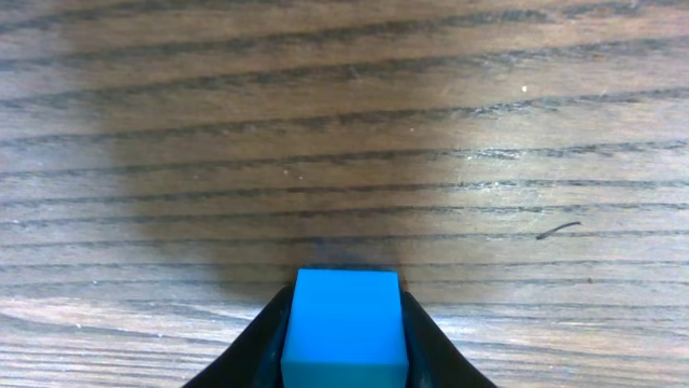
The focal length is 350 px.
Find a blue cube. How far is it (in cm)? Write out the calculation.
Pixel: (346, 346)
Edge pixels: (289, 328), (403, 328)
Apparent size = 403 − 289 = 114 px
Physical size ≈ 2.5 cm
Distance from the camera = focal length × physical size / apparent size = 350 × 2.5 / 114 = 7.7 cm
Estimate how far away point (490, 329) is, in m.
0.10
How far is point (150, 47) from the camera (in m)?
0.07
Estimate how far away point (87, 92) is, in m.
0.07
